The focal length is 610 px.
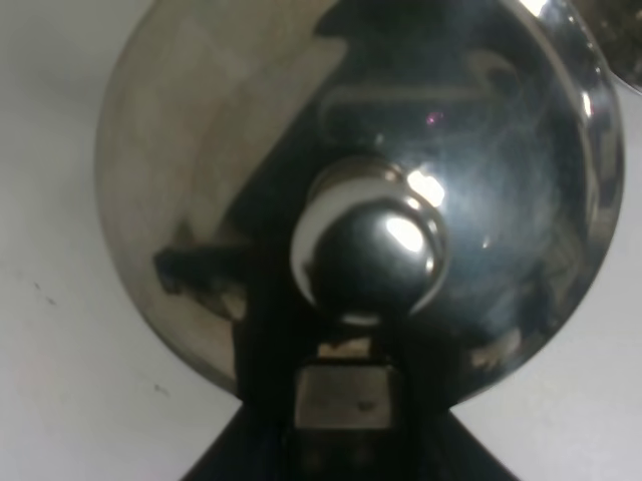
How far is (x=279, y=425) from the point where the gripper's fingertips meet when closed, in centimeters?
3.0

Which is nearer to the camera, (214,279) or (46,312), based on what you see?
(214,279)

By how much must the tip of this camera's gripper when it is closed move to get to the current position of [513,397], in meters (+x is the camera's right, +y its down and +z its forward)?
(0.044, 0.009, 0.033)

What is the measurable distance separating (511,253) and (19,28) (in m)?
0.142

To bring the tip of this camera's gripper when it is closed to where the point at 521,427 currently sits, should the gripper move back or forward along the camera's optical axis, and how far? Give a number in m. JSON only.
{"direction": "forward", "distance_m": 0.033}

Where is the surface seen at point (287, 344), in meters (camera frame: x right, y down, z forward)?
(-0.006, 0.015, 0.093)

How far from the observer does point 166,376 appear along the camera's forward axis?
0.166 m

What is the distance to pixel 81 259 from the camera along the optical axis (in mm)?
166

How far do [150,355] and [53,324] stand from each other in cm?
2.8

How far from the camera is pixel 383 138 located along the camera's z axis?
3.27 inches

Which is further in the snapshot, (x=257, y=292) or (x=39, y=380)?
(x=39, y=380)

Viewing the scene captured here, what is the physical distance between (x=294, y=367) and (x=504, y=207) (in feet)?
0.129

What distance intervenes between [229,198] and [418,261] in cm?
3.1

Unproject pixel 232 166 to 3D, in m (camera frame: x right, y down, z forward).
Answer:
(-0.014, -0.011, 0.088)

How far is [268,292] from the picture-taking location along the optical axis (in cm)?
9.0

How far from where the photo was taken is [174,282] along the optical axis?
0.309ft

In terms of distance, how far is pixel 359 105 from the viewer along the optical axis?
0.082 m

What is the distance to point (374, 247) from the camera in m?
0.072

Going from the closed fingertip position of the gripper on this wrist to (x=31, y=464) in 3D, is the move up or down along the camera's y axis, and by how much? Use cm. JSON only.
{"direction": "down", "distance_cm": 3.0}

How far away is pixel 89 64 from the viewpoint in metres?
0.160

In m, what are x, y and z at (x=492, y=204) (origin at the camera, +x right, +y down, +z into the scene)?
(0.024, -0.006, 0.087)

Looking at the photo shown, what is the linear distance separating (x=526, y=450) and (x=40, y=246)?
13.9 centimetres

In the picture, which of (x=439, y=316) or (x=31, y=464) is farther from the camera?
(x=31, y=464)

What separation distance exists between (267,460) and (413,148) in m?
0.048

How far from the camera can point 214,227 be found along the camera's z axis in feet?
0.295
